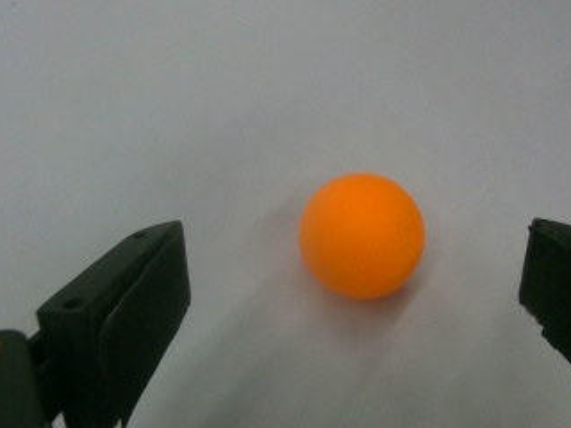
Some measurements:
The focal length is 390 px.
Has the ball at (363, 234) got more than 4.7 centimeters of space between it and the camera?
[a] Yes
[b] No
[a]
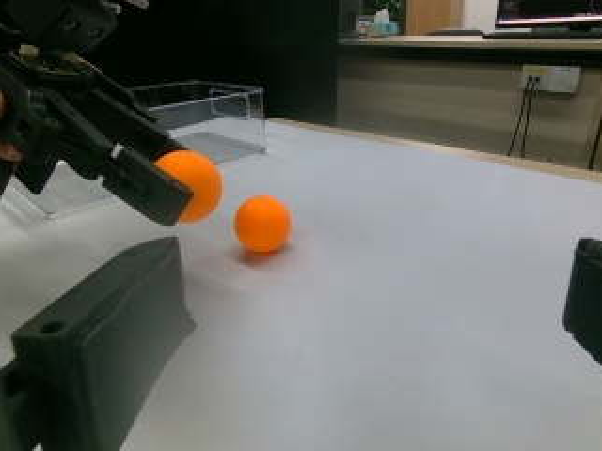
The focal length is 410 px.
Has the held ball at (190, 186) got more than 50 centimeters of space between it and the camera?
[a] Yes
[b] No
[b]
